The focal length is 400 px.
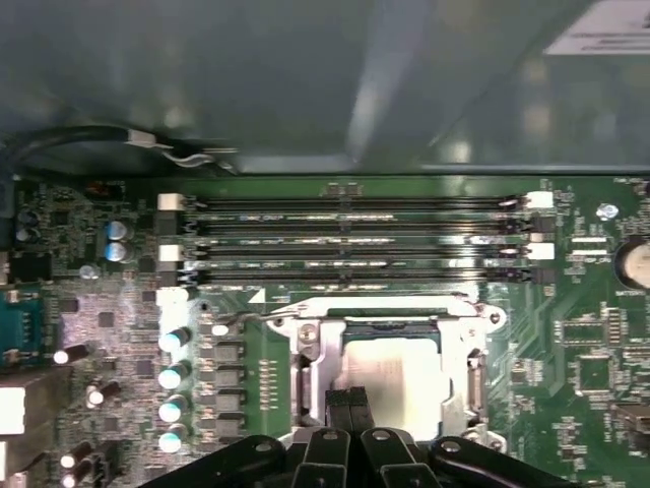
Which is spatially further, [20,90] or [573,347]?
[573,347]

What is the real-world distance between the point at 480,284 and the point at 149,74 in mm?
148

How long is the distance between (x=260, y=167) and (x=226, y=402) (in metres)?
0.10

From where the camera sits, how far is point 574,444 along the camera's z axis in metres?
0.18

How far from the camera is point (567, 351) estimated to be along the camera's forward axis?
0.18m

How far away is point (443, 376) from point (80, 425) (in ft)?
0.51

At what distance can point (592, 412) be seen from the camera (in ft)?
0.58

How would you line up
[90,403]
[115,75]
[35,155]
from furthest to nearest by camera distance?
1. [90,403]
2. [35,155]
3. [115,75]

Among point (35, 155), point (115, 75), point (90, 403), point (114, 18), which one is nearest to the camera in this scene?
point (114, 18)

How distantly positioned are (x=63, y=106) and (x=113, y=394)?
4.66 inches

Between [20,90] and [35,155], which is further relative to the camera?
[35,155]

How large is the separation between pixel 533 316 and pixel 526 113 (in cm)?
10.3

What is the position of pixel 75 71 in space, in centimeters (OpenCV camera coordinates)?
(-5.4, -3.9, 8.7)

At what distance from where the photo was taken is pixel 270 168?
0.17 meters

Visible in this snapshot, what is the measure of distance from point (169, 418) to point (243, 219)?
0.09m

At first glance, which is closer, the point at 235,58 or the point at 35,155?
the point at 235,58

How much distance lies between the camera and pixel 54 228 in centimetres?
17.3

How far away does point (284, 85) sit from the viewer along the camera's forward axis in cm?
9.5

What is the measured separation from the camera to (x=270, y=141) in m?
0.14

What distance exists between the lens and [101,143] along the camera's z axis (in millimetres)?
128

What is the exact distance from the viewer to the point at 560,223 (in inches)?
7.02

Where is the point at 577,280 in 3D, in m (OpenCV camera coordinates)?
(0.113, 0.014, 0.178)

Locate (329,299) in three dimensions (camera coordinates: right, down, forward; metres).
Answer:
(0.003, 0.022, 0.174)
